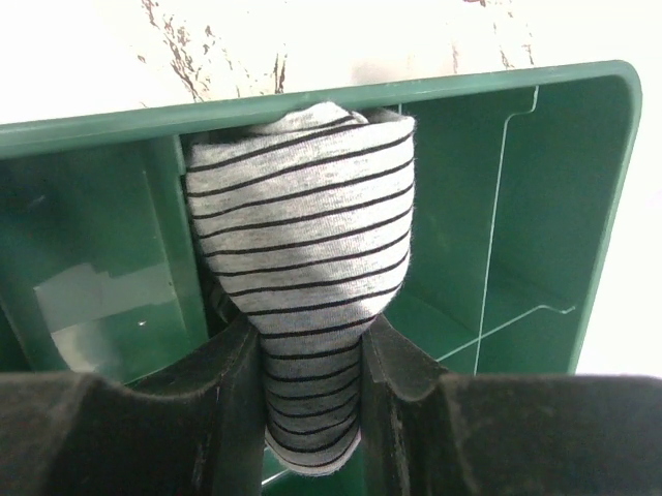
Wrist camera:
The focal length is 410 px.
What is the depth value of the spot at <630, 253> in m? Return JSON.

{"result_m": 0.392}

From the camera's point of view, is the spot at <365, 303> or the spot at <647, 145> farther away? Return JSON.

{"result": "spot at <647, 145>"}

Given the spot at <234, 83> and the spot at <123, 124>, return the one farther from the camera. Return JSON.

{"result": "spot at <234, 83>"}

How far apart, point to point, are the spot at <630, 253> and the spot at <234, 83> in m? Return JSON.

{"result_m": 0.409}

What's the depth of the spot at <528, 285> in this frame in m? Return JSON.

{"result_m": 0.230}

